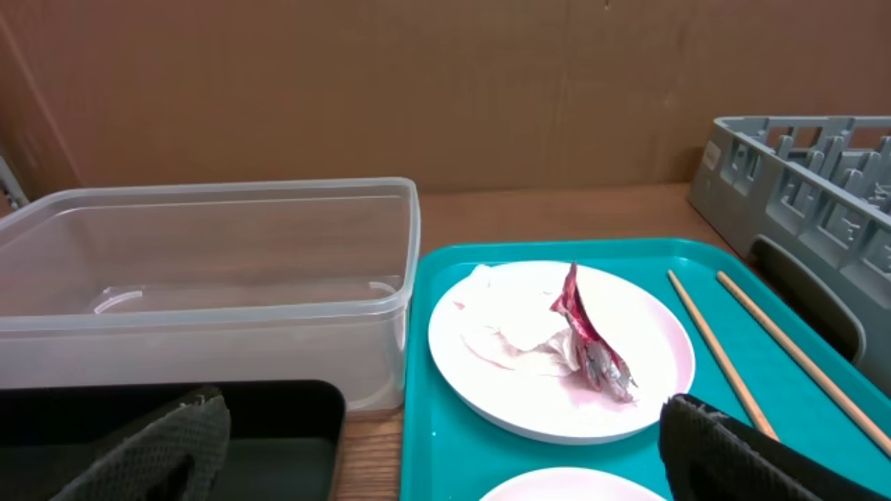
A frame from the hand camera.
Prompt: How far is the white tissue at <503, 323> from the end effector fingertips? (Unit: inches) Digits only.
Response: 11

